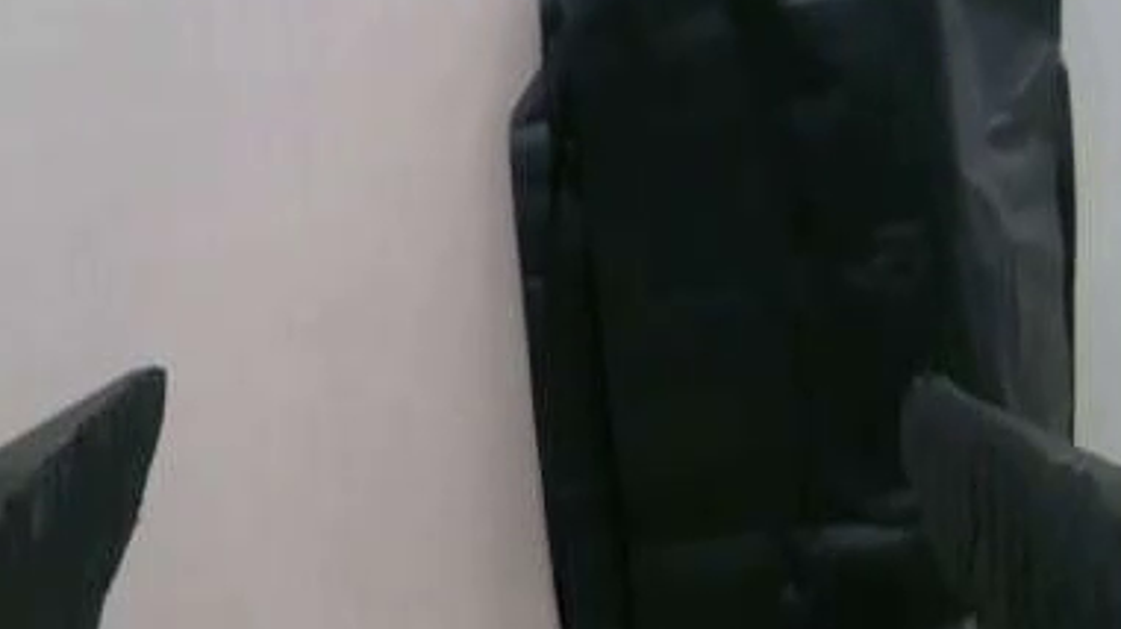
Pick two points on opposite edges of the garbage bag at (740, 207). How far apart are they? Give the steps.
Physical size ≈ 30.6 cm
Edge pixels: (516, 207), (1072, 207)
Apparent size = 1072 − 516 = 556 px
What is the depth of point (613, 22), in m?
0.458
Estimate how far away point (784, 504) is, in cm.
50.1
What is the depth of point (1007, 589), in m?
0.103
